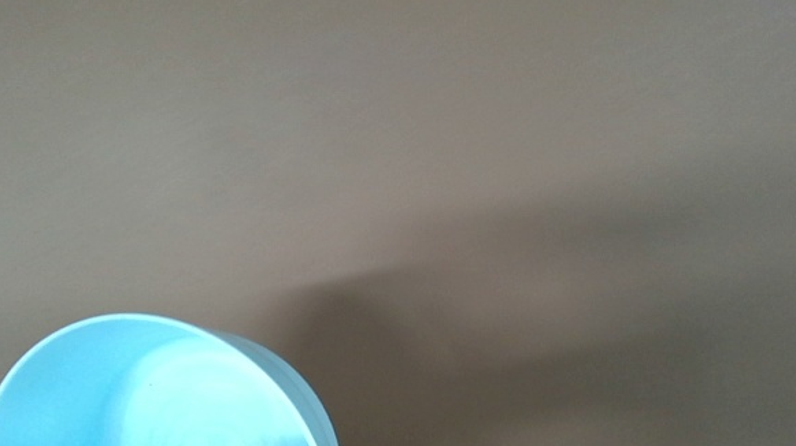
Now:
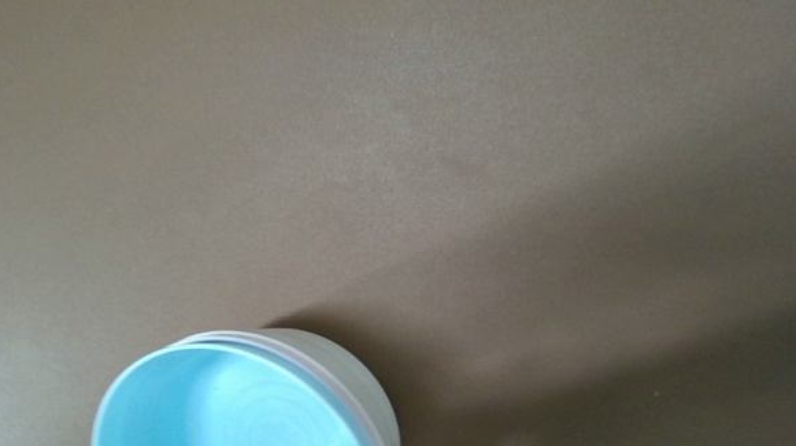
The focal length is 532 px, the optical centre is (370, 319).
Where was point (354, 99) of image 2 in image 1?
out of view
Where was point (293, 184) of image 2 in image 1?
out of view
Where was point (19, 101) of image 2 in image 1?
out of view
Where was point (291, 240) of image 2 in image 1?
out of view
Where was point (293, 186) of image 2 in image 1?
out of view
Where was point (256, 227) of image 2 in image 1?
out of view
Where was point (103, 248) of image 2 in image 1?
out of view
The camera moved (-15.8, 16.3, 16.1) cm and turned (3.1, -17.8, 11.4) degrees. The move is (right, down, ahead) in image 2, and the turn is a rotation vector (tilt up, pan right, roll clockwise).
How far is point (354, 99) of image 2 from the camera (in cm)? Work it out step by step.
In image 1: out of view, so can't triangulate
Depth by eye ~ 20.3 cm
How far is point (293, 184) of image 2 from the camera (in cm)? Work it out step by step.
In image 1: out of view, so can't triangulate
Depth by eye ~ 22.0 cm
